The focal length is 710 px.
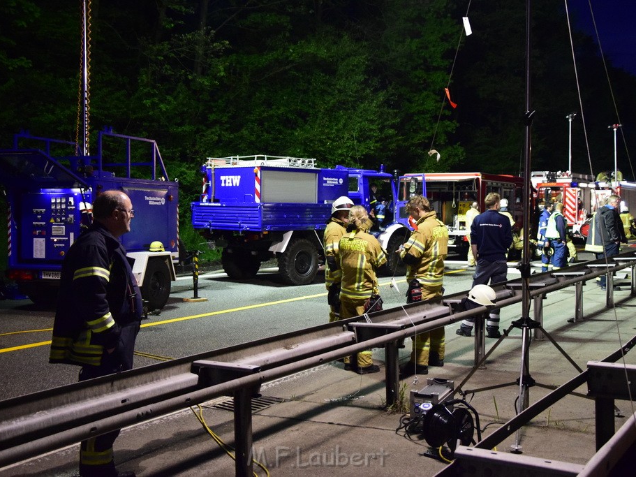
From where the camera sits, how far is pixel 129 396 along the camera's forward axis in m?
3.63

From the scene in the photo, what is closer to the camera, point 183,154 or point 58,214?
point 58,214

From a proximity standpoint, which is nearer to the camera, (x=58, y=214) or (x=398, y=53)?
(x=58, y=214)

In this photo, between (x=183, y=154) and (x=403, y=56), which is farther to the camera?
(x=403, y=56)

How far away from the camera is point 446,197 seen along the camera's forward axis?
23.7 meters

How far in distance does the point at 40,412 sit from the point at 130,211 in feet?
5.25

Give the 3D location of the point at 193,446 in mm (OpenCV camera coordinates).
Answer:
(-932, 1551, 5307)

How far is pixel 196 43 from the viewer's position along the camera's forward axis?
82.9 ft

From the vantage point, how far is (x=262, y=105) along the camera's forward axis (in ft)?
85.5

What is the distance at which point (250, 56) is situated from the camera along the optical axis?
26.2 meters

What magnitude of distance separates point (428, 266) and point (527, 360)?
2652 mm

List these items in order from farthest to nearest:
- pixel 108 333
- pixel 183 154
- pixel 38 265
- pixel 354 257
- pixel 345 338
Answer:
1. pixel 183 154
2. pixel 38 265
3. pixel 354 257
4. pixel 345 338
5. pixel 108 333

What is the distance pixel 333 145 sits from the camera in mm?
26657

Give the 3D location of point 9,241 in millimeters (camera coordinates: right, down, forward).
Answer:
(-5200, 47, 11992)

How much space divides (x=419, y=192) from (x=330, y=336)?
16775 millimetres

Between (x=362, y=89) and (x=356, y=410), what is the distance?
938 inches

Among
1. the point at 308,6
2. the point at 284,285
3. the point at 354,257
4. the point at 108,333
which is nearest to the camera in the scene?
the point at 108,333

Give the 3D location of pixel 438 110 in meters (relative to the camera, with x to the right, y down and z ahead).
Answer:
(5.66, -6.03, 33.60)

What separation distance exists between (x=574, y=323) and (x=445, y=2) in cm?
2672

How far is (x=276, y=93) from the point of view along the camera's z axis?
26654 mm

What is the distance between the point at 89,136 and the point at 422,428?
59.7ft

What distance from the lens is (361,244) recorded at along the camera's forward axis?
24.6ft

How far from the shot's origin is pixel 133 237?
1218 cm
